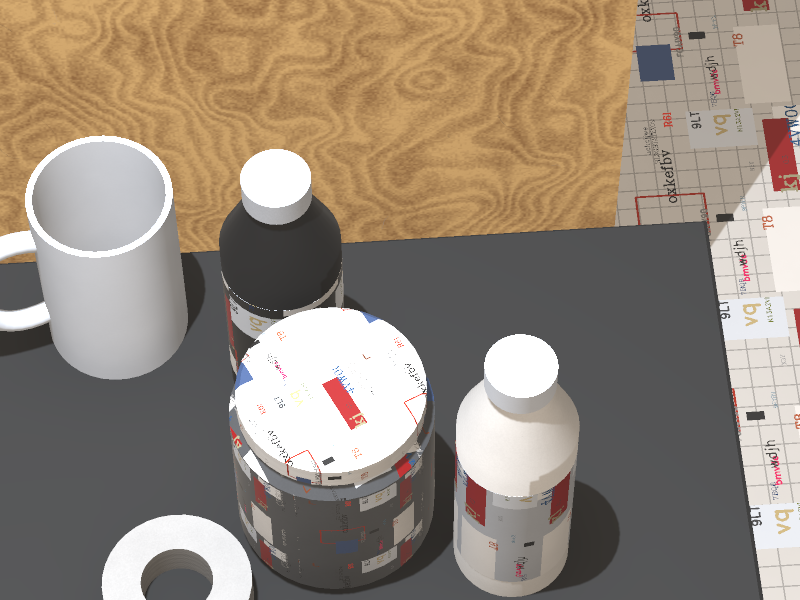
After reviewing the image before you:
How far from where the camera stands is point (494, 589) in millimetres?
1307

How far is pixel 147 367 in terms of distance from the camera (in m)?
1.37

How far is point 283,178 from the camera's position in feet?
4.07

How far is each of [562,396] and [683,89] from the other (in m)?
1.12

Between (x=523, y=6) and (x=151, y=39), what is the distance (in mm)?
219

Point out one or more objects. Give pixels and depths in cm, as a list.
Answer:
- jar [333, 448]: 122.7 cm

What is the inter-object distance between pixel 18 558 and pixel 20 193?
1.842 ft

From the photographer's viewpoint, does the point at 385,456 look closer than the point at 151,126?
Yes

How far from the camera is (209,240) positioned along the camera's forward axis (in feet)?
6.26

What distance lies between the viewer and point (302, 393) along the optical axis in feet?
4.07

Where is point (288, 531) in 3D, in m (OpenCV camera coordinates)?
(-0.048, 0.100, 1.269)

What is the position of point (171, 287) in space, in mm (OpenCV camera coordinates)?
(-104, -6, 1337)

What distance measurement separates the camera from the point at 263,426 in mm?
1233

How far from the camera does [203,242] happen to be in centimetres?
191.0

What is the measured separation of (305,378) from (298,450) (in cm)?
3.5

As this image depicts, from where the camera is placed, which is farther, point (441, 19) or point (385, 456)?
point (441, 19)

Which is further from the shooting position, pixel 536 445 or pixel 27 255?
pixel 27 255

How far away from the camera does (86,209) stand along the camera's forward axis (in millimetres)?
1358
